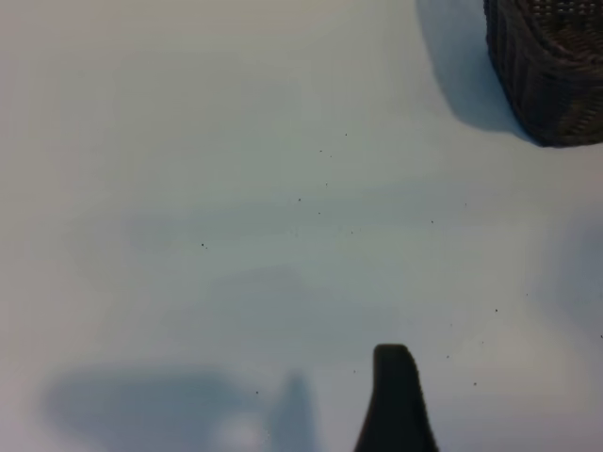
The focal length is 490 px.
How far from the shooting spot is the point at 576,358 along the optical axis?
0.976 ft

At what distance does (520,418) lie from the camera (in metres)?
0.279

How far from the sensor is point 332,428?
0.901ft

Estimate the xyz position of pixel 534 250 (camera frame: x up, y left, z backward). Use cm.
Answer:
(-2.6, -15.5, -33.4)

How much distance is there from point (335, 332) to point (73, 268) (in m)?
0.177

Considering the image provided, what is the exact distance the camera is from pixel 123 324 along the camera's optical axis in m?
0.303

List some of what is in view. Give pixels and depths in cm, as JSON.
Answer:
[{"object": "basket", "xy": [550, 76], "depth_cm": 33.0}]

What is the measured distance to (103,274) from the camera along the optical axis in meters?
0.320

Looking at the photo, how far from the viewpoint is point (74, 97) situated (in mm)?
401

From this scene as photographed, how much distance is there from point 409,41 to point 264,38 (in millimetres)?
132

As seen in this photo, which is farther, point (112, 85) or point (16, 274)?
point (112, 85)

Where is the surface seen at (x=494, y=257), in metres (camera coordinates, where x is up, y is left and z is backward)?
(-0.030, -0.126, -0.331)

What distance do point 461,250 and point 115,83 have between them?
0.308m

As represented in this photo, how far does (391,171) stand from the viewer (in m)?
0.367

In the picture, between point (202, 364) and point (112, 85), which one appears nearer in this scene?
point (202, 364)

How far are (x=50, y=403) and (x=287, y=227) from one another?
0.578 feet

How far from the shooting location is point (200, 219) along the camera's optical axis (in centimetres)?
34.3
